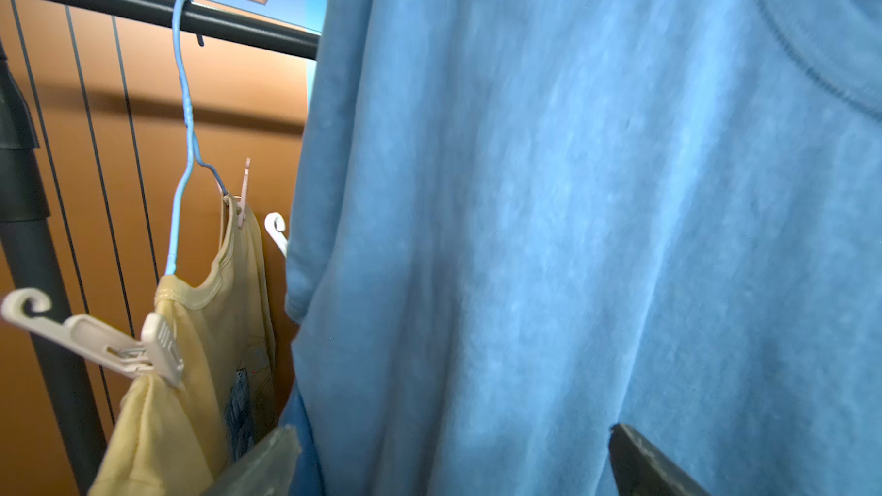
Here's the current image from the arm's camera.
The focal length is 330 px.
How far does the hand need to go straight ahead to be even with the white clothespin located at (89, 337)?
5.0 centimeters.
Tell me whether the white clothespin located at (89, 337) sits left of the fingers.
Yep.
